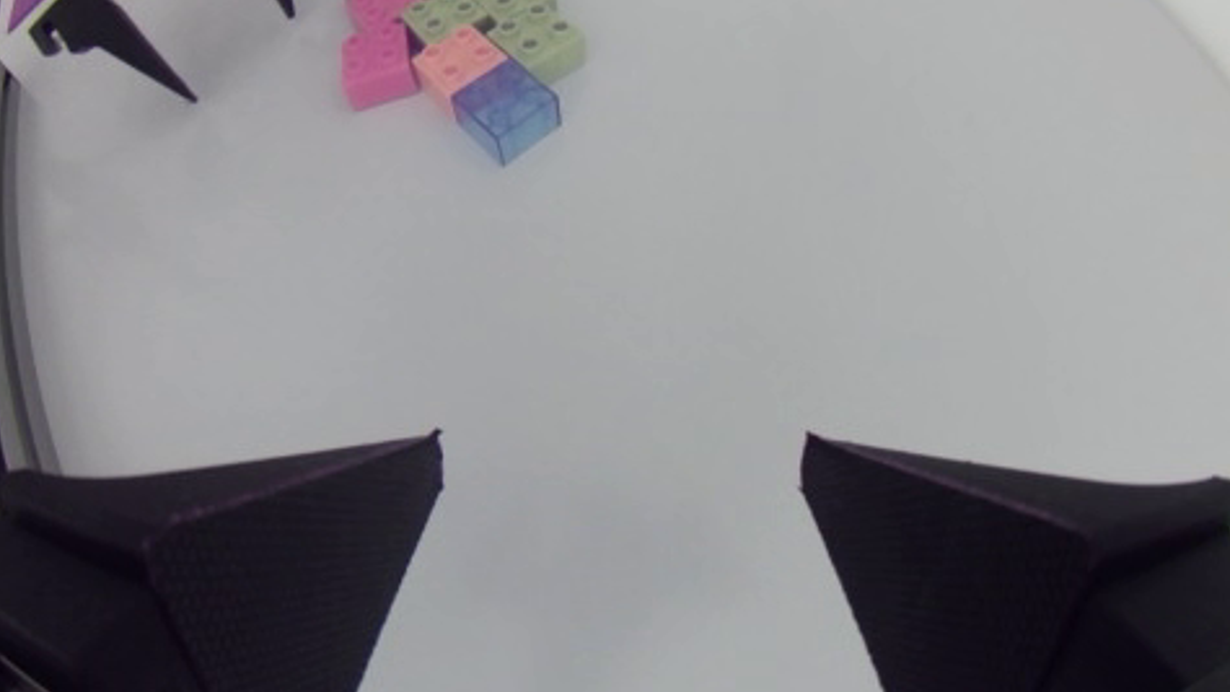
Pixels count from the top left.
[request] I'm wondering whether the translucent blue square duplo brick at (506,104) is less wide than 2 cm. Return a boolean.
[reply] False
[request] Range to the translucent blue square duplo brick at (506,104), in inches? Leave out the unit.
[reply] 8.6
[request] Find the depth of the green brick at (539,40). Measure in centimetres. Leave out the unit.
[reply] 22.7
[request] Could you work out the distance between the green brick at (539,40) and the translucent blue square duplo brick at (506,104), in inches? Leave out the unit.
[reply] 1.4
